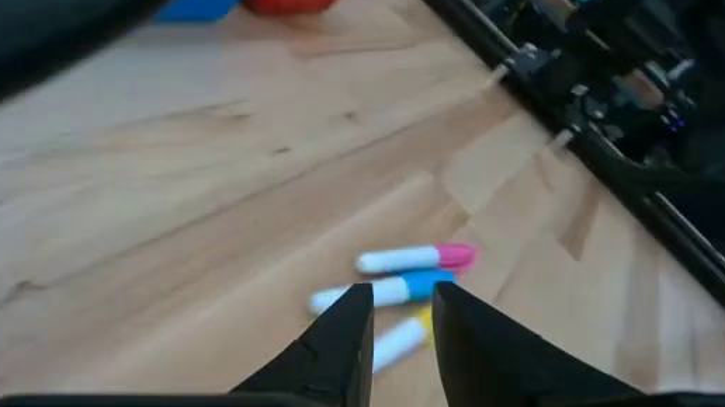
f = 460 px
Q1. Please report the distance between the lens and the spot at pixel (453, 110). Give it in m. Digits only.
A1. 0.410

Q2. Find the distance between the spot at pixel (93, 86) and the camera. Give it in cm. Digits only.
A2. 19.5

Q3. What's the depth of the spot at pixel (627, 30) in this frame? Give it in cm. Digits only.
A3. 46.7

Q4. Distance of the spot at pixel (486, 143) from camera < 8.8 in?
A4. No

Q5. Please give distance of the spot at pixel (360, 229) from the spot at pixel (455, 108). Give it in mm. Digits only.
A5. 223

